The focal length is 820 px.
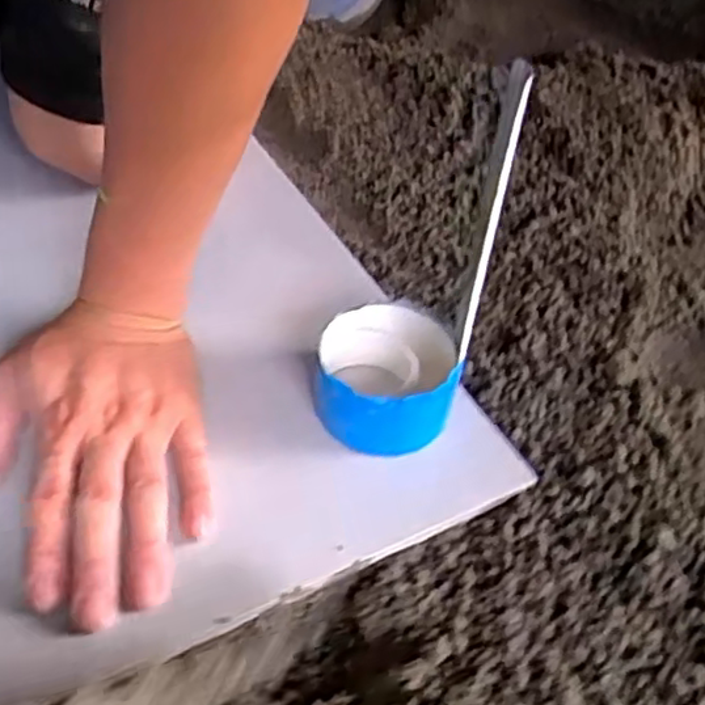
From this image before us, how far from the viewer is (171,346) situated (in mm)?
435

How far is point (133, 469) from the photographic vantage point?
390 mm

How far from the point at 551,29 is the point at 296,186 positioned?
1.370ft

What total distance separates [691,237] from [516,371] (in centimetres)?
25.1

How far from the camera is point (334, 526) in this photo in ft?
1.309

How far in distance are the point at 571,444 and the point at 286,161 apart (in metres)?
0.315

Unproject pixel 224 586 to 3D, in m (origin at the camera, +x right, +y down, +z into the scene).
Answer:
(-0.059, 0.107, 0.378)

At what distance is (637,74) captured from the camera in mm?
708

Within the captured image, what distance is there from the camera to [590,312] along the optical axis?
51.5cm

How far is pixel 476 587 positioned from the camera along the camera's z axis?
391 millimetres

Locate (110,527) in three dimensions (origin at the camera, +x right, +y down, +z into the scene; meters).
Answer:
(-0.110, 0.080, 0.373)

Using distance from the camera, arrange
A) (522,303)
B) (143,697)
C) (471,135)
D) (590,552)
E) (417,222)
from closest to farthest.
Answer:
(143,697), (590,552), (522,303), (417,222), (471,135)

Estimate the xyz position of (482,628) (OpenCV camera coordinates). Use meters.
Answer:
(0.059, 0.124, 0.376)

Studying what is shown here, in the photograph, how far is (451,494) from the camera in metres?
0.425

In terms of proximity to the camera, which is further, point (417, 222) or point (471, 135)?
point (471, 135)

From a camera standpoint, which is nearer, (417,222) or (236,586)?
(236,586)

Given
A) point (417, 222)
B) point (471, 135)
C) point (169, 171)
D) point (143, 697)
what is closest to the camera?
point (143, 697)

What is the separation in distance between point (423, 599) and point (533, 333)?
18.3cm

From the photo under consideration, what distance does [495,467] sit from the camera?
0.435 meters

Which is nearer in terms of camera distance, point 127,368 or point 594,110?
point 127,368

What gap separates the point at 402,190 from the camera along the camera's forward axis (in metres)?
0.597

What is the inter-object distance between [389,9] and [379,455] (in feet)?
2.084

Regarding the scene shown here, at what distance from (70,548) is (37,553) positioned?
0.046 ft
